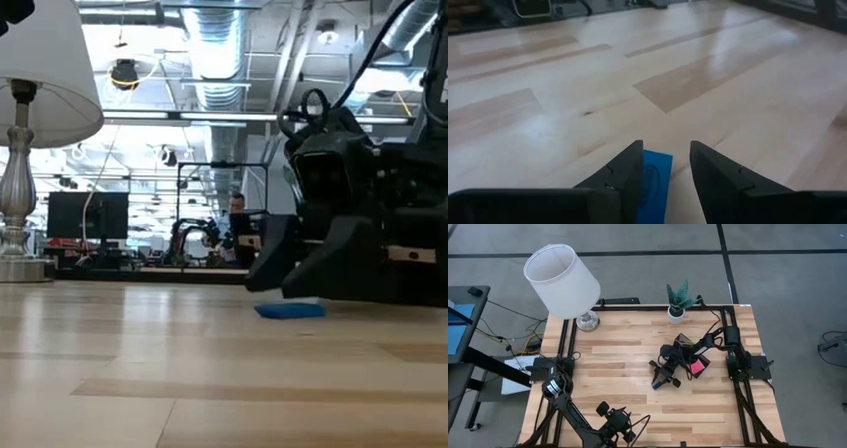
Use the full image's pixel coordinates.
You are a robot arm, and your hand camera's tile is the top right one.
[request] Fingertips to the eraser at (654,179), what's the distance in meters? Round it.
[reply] I estimate 0.02 m.
